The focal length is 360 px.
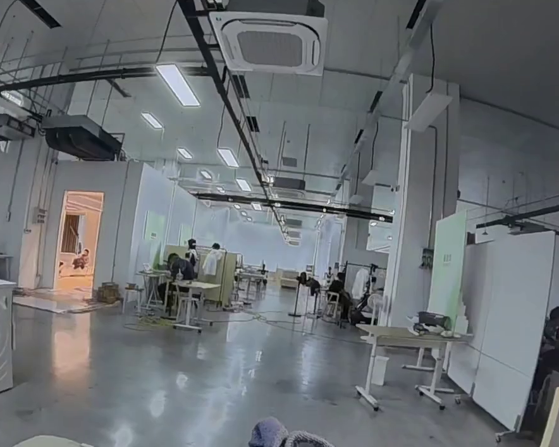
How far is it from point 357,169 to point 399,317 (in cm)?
378.9

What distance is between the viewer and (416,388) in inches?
140.68

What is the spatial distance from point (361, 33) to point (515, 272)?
4.595 metres

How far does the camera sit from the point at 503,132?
7112mm

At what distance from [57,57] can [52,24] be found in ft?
3.818

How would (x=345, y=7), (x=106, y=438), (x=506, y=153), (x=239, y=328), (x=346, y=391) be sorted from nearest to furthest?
(x=106, y=438)
(x=346, y=391)
(x=345, y=7)
(x=239, y=328)
(x=506, y=153)

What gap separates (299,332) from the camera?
6.595 m

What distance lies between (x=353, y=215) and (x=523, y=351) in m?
5.718

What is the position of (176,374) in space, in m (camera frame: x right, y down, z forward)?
(-1.055, 1.506, 3.326)

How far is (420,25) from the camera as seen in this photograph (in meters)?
3.901

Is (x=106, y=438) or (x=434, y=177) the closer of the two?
(x=106, y=438)

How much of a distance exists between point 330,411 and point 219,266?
5.102 m

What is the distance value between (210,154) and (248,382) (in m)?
6.072

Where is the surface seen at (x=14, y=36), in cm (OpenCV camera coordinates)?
(-522.6, -407.4, 548.8)

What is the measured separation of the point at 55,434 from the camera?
1661 millimetres

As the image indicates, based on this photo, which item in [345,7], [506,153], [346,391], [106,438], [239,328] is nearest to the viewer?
[106,438]

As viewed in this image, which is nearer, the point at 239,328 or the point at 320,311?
the point at 239,328

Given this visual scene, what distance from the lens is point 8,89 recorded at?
15.725 ft

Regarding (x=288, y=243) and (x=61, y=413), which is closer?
(x=61, y=413)

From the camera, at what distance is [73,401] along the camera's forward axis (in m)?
2.220

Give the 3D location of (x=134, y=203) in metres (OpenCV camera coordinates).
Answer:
(-3.016, -0.497, 7.189)

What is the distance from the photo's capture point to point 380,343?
313.2cm

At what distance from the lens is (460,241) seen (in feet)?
12.764
